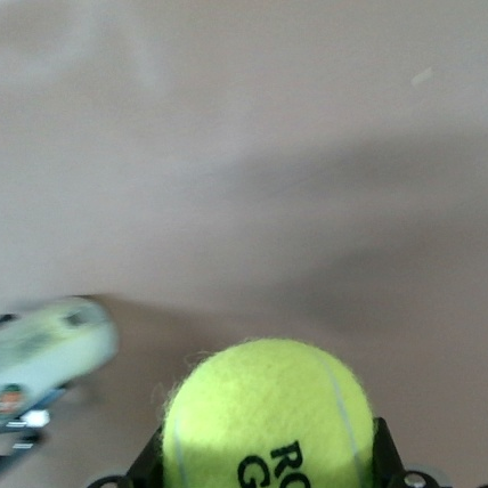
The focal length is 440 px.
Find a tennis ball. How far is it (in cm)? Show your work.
Location: (268, 430)
Edge pixels: (162, 442), (372, 442)
Apparent size = 372 - 162 = 210 px
Actual size: about 6.4 cm
Depth = focal length * actual size / apparent size = 440 * 6.4 / 210 = 13.4 cm
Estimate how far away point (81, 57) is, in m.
0.36
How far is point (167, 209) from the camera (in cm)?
36.3
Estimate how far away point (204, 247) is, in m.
0.36
